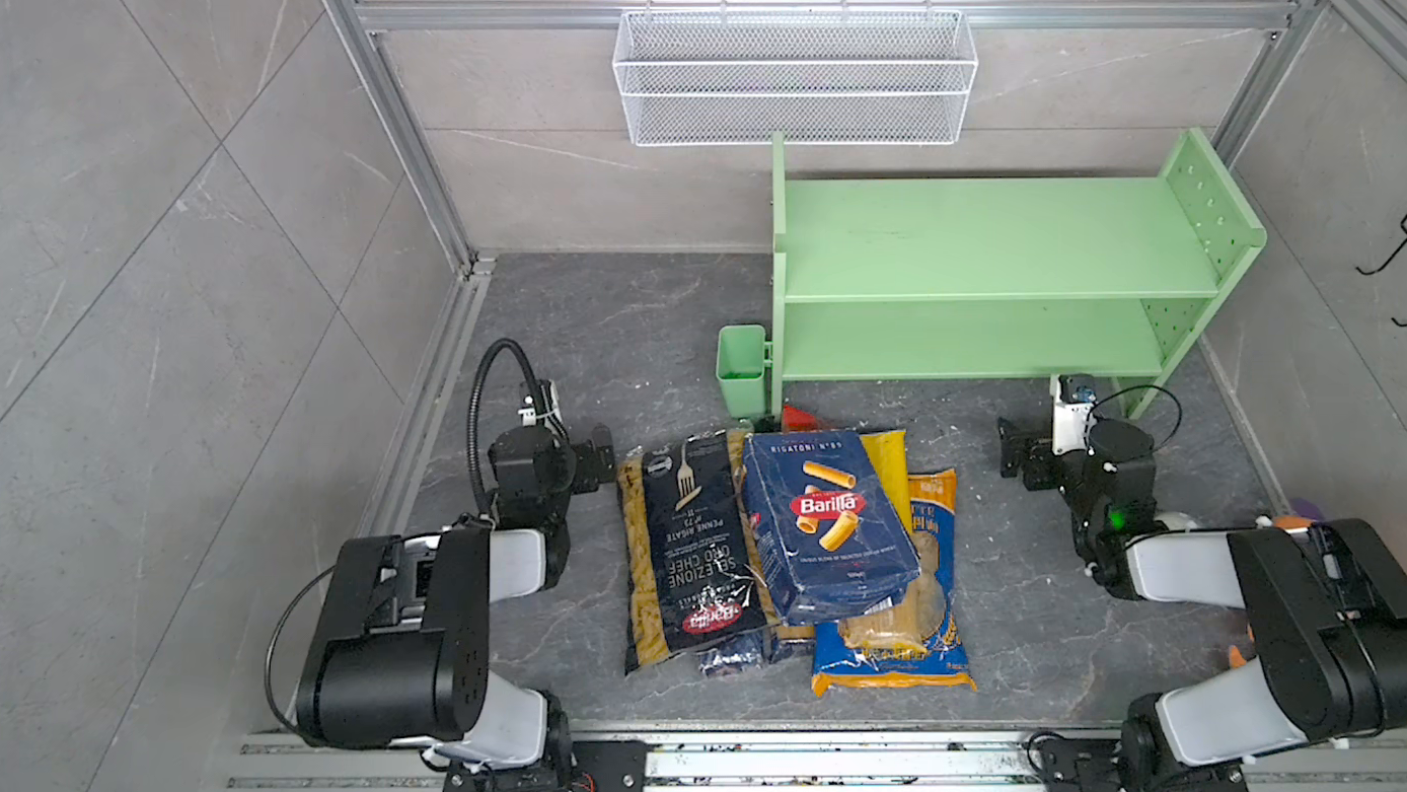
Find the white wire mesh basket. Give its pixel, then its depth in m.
(919, 90), 0.896 m
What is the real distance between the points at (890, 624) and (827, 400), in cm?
34.6
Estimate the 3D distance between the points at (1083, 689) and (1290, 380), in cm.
51.1
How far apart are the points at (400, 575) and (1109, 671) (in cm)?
73.4
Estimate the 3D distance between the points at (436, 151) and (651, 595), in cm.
73.8
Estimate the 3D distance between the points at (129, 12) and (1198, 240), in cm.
108.9
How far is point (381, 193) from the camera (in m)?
1.056
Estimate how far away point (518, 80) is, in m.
1.026
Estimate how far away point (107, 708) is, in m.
0.623
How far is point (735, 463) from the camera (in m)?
0.878
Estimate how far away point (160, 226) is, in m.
0.665
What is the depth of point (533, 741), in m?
0.634
